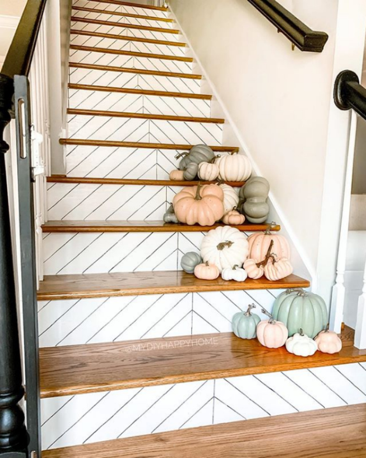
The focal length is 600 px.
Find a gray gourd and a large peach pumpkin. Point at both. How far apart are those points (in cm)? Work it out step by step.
Gray gourd: pixel (254, 199), depth ≈ 242.2 cm
Large peach pumpkin: pixel (199, 205), depth ≈ 232.1 cm
Offset in the image plane ≈ 22.8 cm
Depth offset = 242.2 − 232.1 = 10.1 cm
Total distance = √(offset in the image plane² + depth offset²) = √(22.8² + 10.1²) = 24.9 cm
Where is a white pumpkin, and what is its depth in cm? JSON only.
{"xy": [225, 247], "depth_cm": 219.8}
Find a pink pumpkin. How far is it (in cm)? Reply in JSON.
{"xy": [271, 332], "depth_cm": 199.9}
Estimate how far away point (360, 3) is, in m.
2.068
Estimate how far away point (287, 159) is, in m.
2.383
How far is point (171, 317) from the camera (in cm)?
207.1
